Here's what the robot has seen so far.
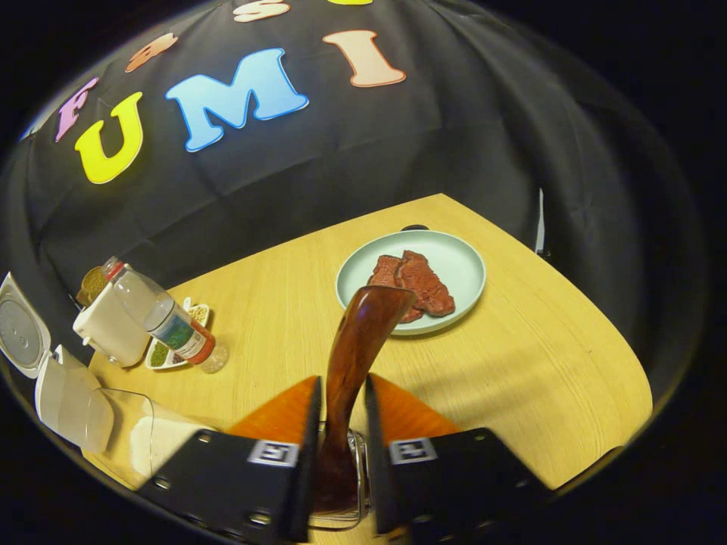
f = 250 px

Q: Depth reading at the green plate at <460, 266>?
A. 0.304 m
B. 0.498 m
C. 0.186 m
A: A
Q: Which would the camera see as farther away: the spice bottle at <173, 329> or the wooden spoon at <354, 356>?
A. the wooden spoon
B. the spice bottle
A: B
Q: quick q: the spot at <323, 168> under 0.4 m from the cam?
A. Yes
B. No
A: B
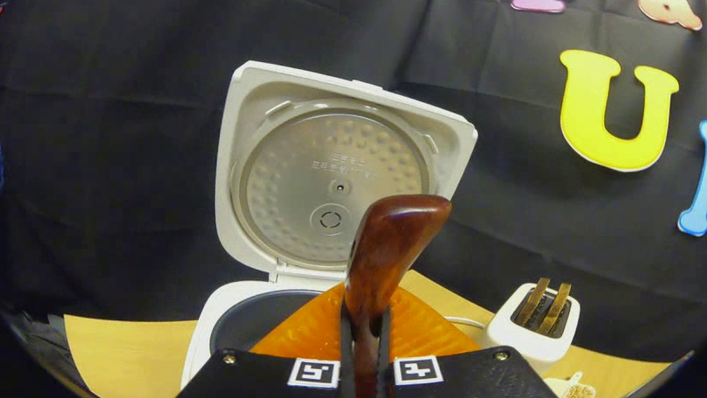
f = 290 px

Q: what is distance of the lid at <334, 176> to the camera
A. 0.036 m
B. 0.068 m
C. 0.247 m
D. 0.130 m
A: C
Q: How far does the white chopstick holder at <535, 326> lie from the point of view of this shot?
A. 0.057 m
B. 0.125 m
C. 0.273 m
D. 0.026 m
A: C
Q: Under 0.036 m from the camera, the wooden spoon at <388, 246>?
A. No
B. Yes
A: A
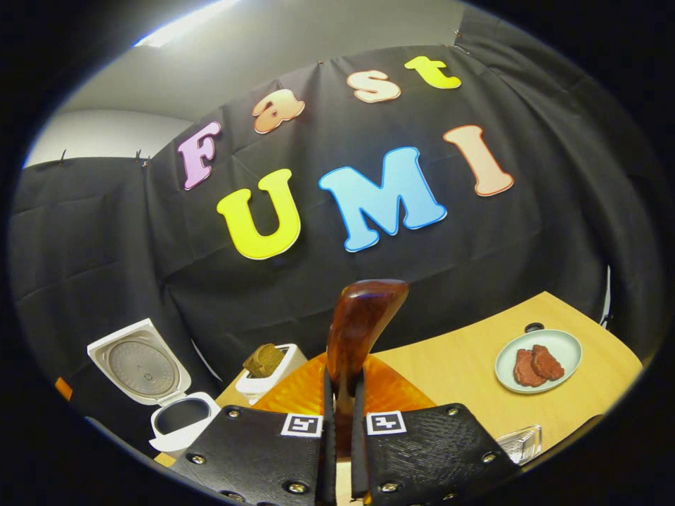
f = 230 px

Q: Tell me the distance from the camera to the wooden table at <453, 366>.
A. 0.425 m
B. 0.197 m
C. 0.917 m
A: A
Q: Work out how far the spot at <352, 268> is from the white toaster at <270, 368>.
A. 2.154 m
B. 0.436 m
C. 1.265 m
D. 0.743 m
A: B
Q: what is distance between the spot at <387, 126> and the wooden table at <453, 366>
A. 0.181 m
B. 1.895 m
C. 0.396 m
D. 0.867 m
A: D
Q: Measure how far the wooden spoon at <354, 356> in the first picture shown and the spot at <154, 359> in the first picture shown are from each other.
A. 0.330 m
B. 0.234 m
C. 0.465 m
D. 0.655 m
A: C
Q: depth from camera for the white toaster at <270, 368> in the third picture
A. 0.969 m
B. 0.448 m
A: B
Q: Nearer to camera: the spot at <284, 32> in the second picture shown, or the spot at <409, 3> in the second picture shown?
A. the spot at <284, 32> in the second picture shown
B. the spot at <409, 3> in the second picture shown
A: A
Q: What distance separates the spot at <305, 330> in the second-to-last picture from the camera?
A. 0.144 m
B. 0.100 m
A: B
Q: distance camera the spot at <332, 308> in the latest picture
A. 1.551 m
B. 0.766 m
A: B
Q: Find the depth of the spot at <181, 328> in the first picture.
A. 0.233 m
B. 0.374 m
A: A
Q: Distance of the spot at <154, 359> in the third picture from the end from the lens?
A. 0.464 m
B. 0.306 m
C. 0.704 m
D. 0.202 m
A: B
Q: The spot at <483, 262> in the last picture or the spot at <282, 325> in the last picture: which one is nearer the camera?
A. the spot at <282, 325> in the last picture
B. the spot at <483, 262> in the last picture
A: B
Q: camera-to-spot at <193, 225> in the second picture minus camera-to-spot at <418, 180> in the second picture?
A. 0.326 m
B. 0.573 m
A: B
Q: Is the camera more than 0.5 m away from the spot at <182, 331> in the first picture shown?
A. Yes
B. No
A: B
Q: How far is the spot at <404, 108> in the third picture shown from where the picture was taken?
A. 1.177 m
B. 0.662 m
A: B
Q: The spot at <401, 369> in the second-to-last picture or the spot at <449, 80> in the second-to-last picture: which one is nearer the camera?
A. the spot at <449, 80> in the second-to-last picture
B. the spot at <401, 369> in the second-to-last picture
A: B
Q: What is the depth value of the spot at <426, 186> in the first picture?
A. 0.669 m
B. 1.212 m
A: A
